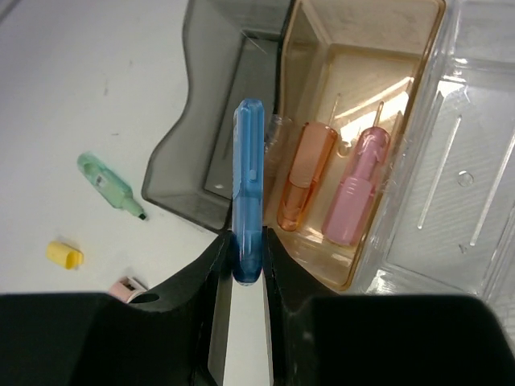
Input: Longest side of the blue highlighter — how long? Tell me briefly.
Output: Roughly 3.3 in.
Input: Looking at the picture, what's the actual width of the blue highlighter? Tell me briefly.
Output: Around 0.5 in across.
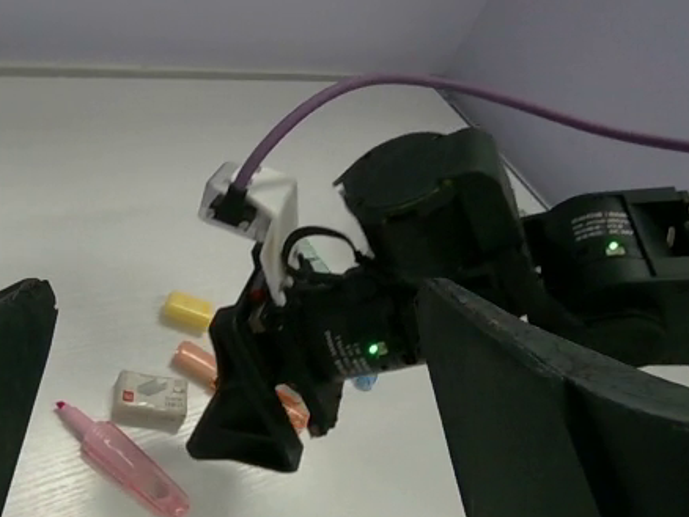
Input: Longest side of the eraser located at (147, 401) — how long? Tell me briefly.
Output: Roughly 2.1 in.
Input: Looking at the picture, what's the actual width of the eraser located at (147, 401)? Tell me briefly.
Output: Around 1.4 in across.
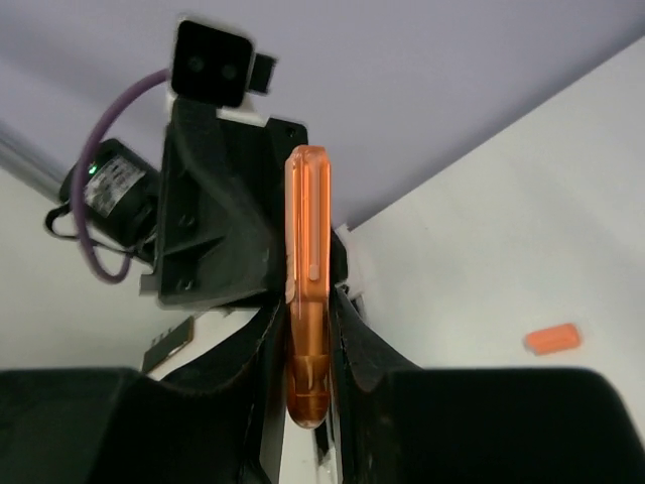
Input: Longest side of the orange highlighter — how long? Tell me briefly.
Output: Roughly 3.4 in.
Input: Looking at the picture, what's the actual width of the orange highlighter? Tell me briefly.
Output: Around 0.5 in across.
